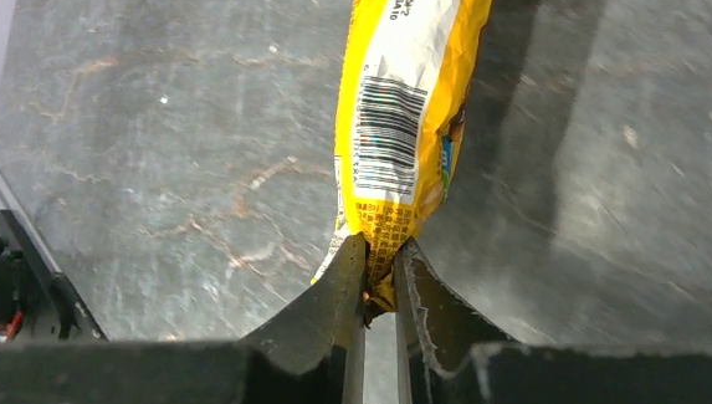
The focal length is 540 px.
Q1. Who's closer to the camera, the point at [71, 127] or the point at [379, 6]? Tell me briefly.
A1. The point at [379, 6].

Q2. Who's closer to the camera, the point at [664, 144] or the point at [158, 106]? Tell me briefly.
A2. The point at [664, 144].

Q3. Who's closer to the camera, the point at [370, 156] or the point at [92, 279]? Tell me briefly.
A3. The point at [370, 156].

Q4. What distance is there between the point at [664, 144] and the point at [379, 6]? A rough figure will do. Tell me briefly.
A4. Approximately 3 inches.

